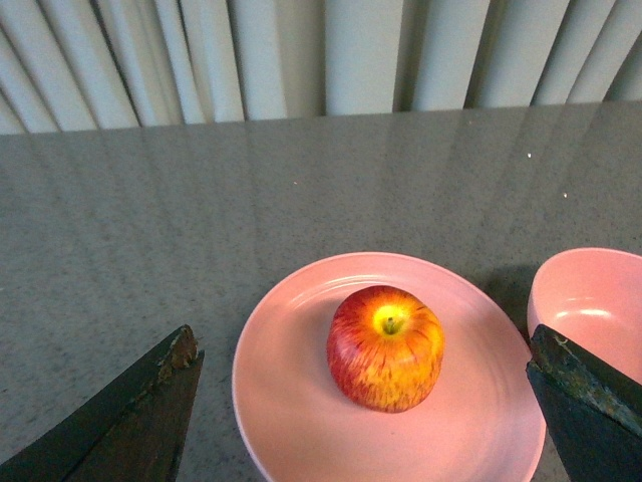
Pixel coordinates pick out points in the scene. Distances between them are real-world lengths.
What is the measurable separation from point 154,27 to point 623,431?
53.8 centimetres

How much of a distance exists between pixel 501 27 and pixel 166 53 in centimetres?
43.3

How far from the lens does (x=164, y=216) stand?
409 millimetres

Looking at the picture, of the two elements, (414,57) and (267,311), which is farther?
(414,57)

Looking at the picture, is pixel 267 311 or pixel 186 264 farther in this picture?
pixel 186 264

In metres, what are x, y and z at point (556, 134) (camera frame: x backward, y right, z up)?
(-0.558, 0.332, 0.159)

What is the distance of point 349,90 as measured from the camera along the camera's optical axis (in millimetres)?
546

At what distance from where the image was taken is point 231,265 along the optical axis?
1.170 feet

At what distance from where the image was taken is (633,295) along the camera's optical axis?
0.304 m

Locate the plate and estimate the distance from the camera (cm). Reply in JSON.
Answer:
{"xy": [291, 422], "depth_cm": 24.9}

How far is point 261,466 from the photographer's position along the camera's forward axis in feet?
0.687

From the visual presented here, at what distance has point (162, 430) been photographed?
8.2cm

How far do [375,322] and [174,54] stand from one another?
41.2 centimetres

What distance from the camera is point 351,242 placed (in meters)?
0.382

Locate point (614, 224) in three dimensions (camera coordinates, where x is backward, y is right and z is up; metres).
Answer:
(-0.413, 0.306, 0.023)

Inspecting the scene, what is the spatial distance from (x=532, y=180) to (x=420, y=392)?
0.352 meters

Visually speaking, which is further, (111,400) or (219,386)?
(219,386)

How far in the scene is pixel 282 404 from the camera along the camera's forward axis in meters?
0.256

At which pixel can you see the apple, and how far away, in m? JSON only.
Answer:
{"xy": [386, 347], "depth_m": 0.220}
